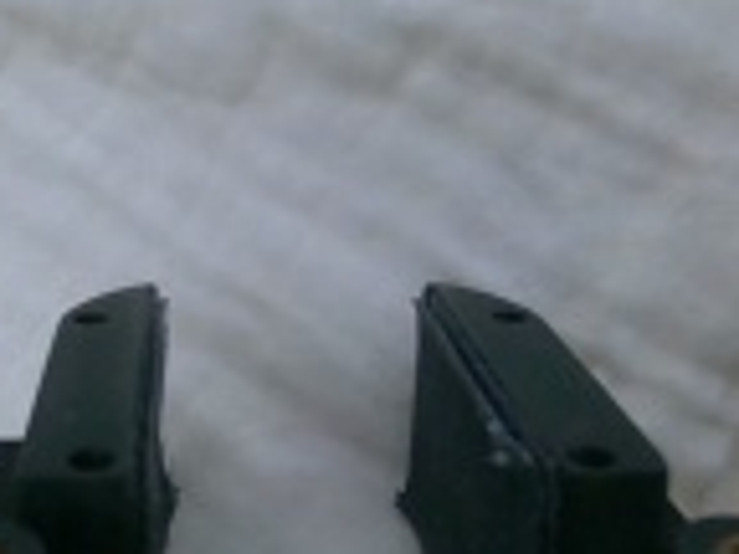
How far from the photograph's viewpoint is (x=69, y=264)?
0.375ft

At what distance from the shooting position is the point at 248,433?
10.1 cm

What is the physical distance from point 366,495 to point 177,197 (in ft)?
0.128

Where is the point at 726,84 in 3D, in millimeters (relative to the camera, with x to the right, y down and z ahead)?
(37, -20, 127)

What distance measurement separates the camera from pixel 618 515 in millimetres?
74

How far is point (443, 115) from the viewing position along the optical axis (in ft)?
0.379

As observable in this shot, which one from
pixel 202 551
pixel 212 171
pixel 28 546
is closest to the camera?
pixel 28 546

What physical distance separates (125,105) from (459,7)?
38 mm

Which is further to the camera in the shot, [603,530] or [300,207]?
[300,207]

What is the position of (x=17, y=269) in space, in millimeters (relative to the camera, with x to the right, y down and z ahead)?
(-37, -1, 115)

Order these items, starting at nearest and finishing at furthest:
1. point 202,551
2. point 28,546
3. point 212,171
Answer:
point 28,546
point 202,551
point 212,171

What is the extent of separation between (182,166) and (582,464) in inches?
2.35

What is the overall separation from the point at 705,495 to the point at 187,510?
46 mm

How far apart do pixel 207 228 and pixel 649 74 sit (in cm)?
4.8

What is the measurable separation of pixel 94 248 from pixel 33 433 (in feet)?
0.139

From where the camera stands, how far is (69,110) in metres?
0.127

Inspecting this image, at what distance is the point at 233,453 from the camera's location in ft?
0.327

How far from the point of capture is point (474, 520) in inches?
3.30

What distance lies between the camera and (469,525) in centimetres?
8.5

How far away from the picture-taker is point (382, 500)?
98 millimetres

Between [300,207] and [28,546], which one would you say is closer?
[28,546]

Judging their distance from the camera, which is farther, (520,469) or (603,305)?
(603,305)

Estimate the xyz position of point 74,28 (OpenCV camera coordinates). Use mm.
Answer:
(-36, -30, 132)
